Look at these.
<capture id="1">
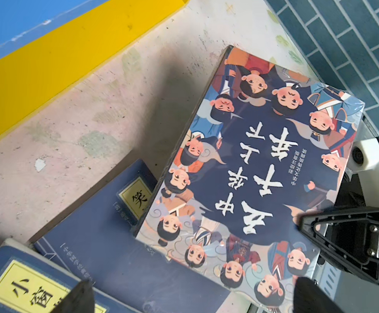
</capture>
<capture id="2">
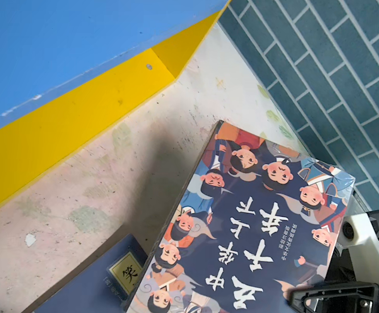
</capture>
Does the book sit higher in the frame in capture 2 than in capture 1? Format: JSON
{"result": "no"}

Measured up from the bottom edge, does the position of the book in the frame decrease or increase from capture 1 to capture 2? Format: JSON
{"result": "decrease"}

